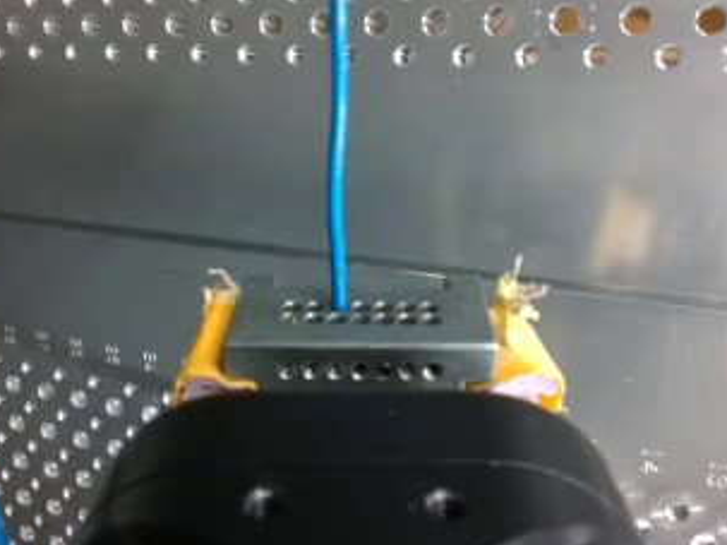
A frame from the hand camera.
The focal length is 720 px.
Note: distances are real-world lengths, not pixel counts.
distance between the spot at pixel (440, 231) and the spot at pixel (617, 39): 8 cm
distance between the spot at pixel (63, 435) and the spot at pixel (277, 231): 16 cm
distance between the spot at pixel (46, 373) and the spot at pixel (49, 246): 6 cm
